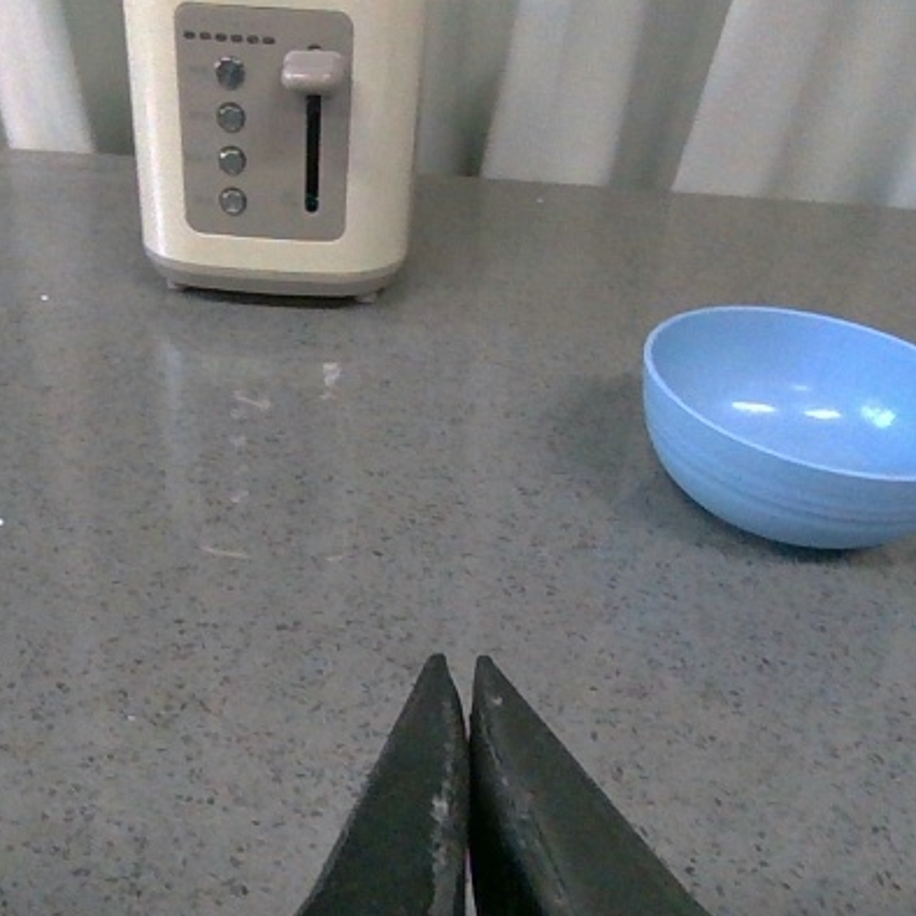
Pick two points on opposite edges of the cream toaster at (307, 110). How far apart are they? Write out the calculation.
True size ≈ 14.1 cm
Endpoints: (133, 110), (417, 110)
Apparent size = 417 - 133 = 284 px
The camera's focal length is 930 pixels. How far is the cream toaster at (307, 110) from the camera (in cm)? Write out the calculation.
Depth = focal length * true size / apparent size = 930 * 14.1 / 284 = 46.2 cm
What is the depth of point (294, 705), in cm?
28.0
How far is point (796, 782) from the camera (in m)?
0.266
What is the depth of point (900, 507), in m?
0.309
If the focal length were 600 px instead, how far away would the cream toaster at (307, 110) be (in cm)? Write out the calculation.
Depth = focal length * true size / apparent size = 600 * 14.1 / 284 = 29.8 cm
